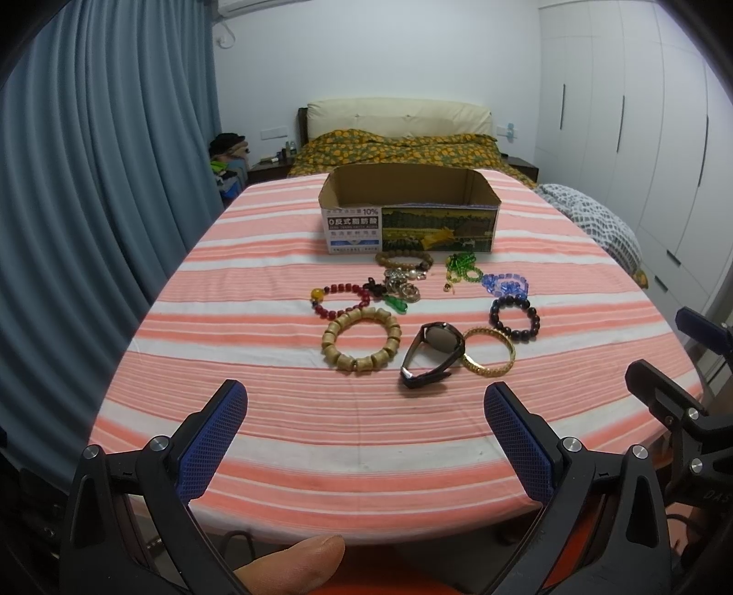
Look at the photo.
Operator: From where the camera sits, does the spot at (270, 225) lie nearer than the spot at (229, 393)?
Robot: nope
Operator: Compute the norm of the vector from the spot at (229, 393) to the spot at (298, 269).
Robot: 344 mm
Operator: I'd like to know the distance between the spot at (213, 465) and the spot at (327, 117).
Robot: 2529 mm
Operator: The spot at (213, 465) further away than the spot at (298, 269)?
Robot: nope
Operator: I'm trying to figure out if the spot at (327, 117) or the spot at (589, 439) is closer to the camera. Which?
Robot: the spot at (589, 439)
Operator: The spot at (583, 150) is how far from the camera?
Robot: 1590 mm
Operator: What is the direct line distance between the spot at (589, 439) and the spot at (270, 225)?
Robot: 625 mm
